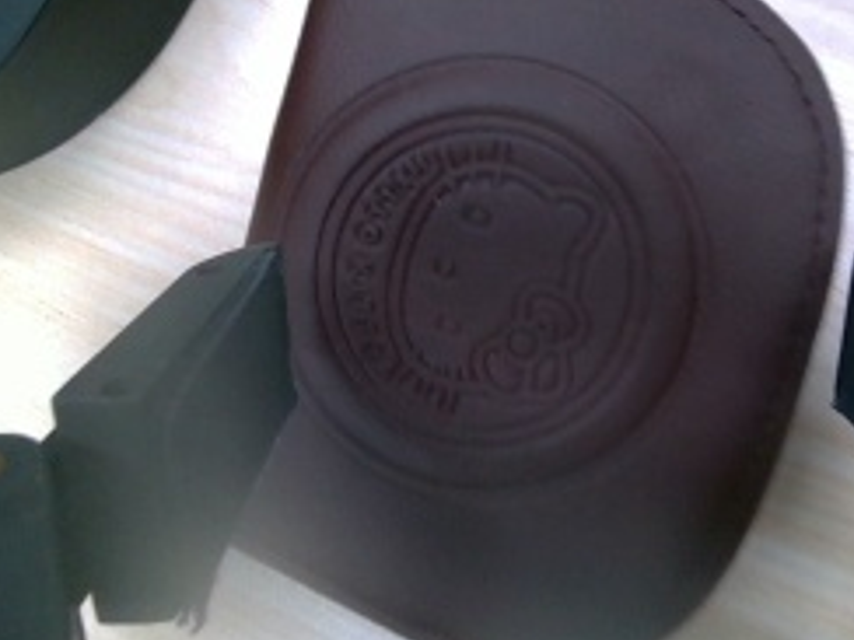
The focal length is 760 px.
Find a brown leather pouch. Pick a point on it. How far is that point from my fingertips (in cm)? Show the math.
Where the fingertips would meet: at (555, 285), depth ≈ 11.2 cm
Brown leather pouch: at (551, 204), depth ≈ 10.7 cm
Forward = object depth - fingertip depth = 10.7 - 11.2 = -0.5 cm
Right of the fingertips ≈ -0.1 cm
Down from the fingertips ≈ -1.2 cm
Total distance = √(forward² + right² + down²) = √((-0.5)² + (-0.1)² + (-1.2)²) = 1.3 cm
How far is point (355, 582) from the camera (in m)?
0.115
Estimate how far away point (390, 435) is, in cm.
11.3
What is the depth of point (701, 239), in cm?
10.5
